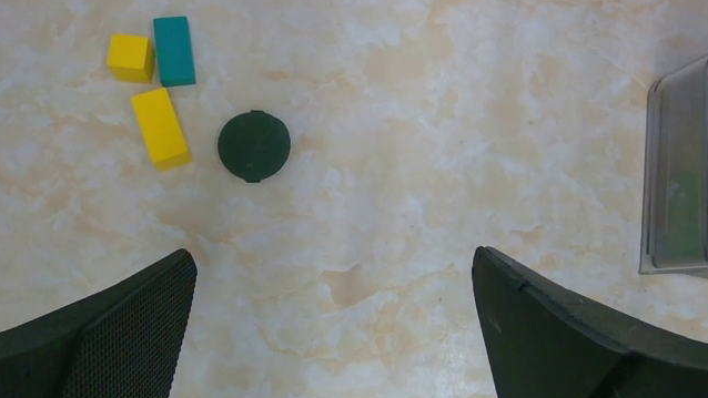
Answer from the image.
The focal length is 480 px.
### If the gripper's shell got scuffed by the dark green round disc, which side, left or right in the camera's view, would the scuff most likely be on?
Left

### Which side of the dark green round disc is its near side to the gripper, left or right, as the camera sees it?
Right

